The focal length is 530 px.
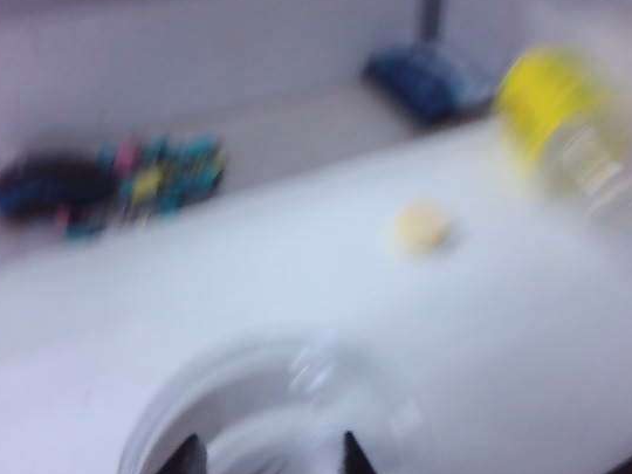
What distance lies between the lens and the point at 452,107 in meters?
0.533

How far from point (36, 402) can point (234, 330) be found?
0.102 m

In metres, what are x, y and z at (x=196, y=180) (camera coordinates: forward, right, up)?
(0.477, -0.107, 0.050)

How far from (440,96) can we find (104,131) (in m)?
0.342

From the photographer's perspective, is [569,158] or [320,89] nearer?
[569,158]

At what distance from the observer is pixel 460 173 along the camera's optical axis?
1.266 ft

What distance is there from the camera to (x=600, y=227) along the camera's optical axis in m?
0.334

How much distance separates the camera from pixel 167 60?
526mm

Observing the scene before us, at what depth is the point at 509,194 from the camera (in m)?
0.364

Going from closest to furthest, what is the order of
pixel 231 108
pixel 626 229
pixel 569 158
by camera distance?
pixel 626 229 < pixel 569 158 < pixel 231 108

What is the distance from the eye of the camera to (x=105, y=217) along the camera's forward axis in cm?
46.6

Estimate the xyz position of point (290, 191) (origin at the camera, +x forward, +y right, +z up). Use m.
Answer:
(0.382, -0.018, 0.033)

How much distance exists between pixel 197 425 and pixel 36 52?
1.328 feet

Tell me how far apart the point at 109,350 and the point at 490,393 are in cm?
19.9

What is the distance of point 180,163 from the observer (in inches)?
19.57

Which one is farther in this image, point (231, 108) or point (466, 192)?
point (231, 108)

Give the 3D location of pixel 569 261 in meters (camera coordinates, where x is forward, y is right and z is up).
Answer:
(0.316, 0.151, -0.015)

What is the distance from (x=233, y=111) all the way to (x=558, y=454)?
46.7 cm

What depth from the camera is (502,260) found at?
1.051 feet

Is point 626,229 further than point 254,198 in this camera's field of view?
No

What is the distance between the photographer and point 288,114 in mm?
581

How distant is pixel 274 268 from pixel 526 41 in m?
0.331

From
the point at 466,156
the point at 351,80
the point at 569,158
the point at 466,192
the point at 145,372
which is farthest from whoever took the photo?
the point at 351,80
